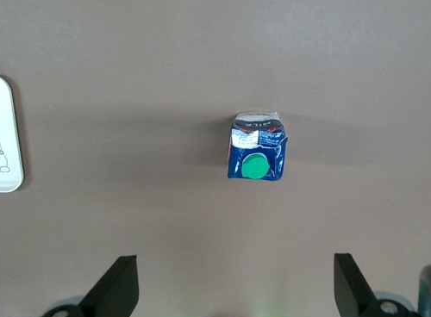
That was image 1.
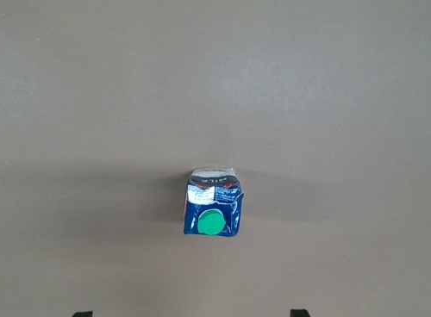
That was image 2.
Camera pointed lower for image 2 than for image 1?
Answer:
no
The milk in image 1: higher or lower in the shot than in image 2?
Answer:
higher
